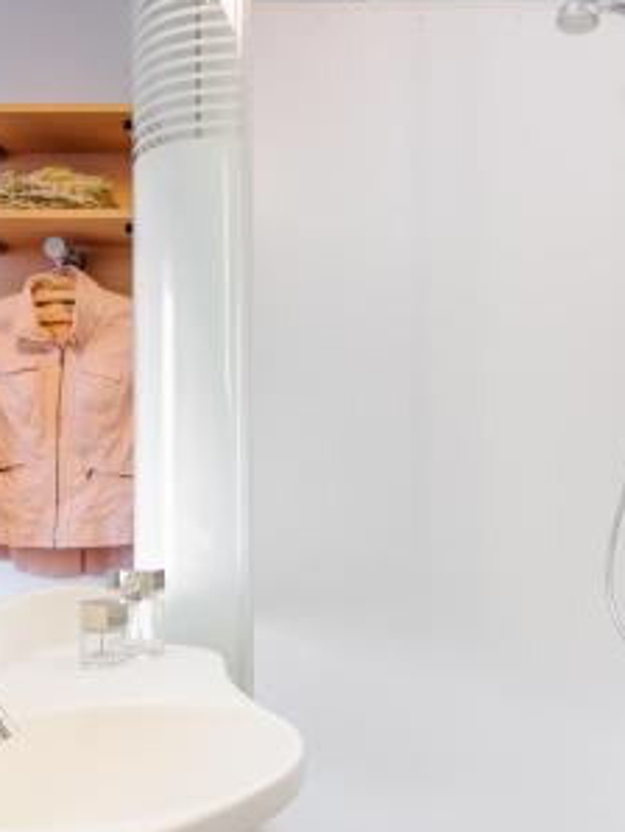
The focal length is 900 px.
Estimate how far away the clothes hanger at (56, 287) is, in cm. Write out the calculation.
Opposite edges: (57, 235), (50, 338)
True size ≈ 21.4 cm
Size in pixels = sqrt((57 - 50)^2 + (338 - 235)^2) = 103 px
Distance = focal length * true size / size in pixels = 900 * 21.4 / 103 = 187.0 cm
